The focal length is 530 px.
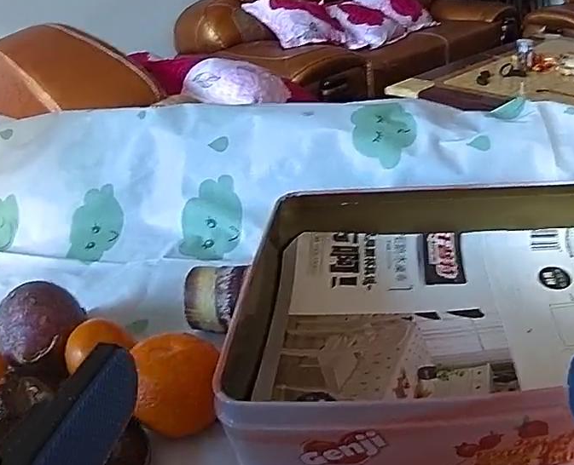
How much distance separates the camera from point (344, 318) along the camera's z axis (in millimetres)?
261

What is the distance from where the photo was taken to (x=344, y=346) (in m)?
0.243

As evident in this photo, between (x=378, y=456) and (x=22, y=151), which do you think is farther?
(x=22, y=151)

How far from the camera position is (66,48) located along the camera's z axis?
1.236m

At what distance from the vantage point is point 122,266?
12.84 inches

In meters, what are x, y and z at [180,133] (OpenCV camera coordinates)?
(-0.077, -0.070, 0.365)

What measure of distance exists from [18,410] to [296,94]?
1.455 metres

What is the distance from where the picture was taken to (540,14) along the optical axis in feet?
9.817

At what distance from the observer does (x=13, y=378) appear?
0.674 ft

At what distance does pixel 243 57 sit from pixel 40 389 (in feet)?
7.157

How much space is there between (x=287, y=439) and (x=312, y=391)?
0.058 metres

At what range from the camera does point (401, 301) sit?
26.4cm

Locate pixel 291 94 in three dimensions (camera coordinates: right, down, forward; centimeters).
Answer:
(0.9, -40.9, 152.7)

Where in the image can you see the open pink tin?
[480, 449]

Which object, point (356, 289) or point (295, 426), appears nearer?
point (295, 426)

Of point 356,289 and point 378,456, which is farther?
point 356,289

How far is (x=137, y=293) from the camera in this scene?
0.297 m

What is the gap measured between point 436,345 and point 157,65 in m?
1.451
